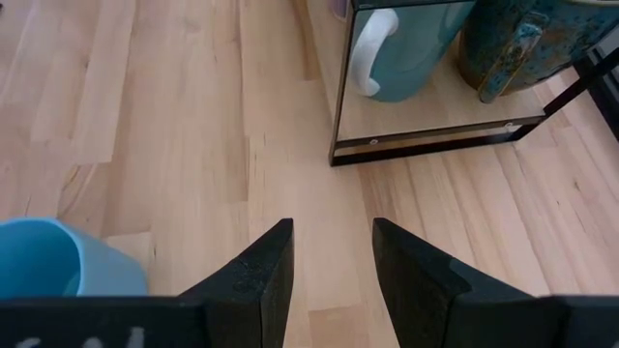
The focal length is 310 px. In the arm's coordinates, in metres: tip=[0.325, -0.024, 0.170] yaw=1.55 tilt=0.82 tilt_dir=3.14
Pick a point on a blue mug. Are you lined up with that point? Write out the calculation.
Blue mug: at (527, 37)
Going straight down, the gripper lands at: (324, 290)
Error right in the image: about 0.122 m
Error up in the image: about 0.128 m
Image right, in the arm's axes = (cos(yaw), sin(yaw)) = (cos(1.55), sin(1.55)) = (0.021, 1.000)
Image up, in the arm's axes = (-sin(yaw), cos(yaw)) = (-1.000, 0.021)
Move = error right * image right + error up * image up = 0.122 * (0.021, 1.000) + 0.128 * (-1.000, 0.021) = (-0.125, 0.125) m
Goal = tip + move = (0.325, -0.024) + (-0.125, 0.125) = (0.200, 0.101) m
Distance to move = sqrt((-0.125)^2 + 0.125^2) = 0.177 m
Lined up (within 0.02 m)? 0.177 >= 0.02, so no
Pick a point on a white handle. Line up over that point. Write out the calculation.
White handle: at (381, 25)
Going straight down, the gripper lands at: (324, 290)
Error right in the image: about 0.035 m
Error up in the image: about 0.142 m
Image right, in the arm's axes = (cos(yaw), sin(yaw)) = (cos(1.55), sin(1.55)) = (0.021, 1.000)
Image up, in the arm's axes = (-sin(yaw), cos(yaw)) = (-1.000, 0.021)
Move = error right * image right + error up * image up = 0.035 * (0.021, 1.000) + 0.142 * (-1.000, 0.021) = (-0.141, 0.038) m
Goal = tip + move = (0.325, -0.024) + (-0.141, 0.038) = (0.184, 0.014) m
Distance to move = sqrt((-0.141)^2 + 0.038^2) = 0.146 m
Lined up before the move (within 0.02 m)? 0.146 >= 0.02, so no
